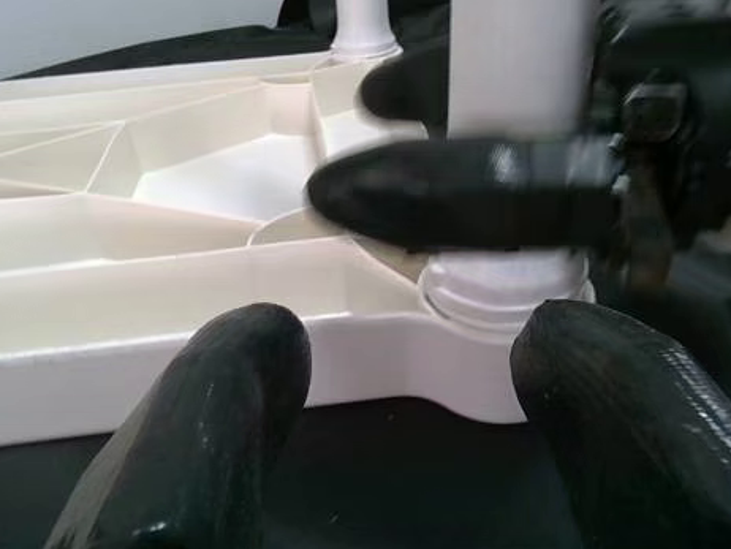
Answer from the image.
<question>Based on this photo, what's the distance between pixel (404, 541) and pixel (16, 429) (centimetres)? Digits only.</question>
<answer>12.0</answer>
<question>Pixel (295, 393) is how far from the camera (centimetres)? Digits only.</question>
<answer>9.4</answer>
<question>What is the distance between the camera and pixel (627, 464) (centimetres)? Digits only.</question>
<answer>6.6</answer>
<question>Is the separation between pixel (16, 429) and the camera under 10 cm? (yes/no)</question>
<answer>No</answer>
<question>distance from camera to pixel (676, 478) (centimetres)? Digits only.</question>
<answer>6.0</answer>
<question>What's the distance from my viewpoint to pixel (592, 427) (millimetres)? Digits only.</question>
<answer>73</answer>
